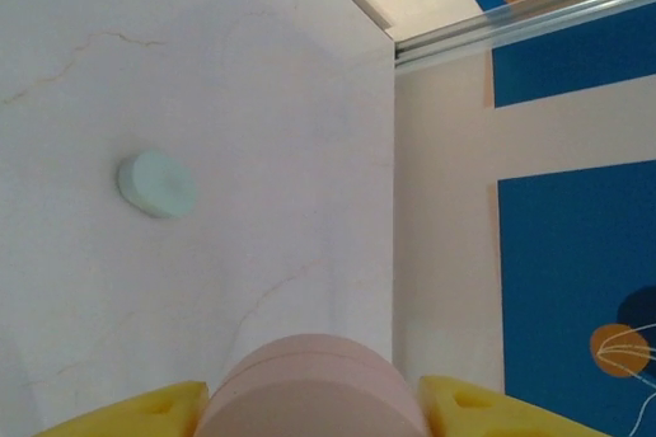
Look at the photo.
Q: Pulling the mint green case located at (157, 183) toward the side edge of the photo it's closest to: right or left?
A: left
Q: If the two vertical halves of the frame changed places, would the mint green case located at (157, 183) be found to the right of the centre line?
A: yes
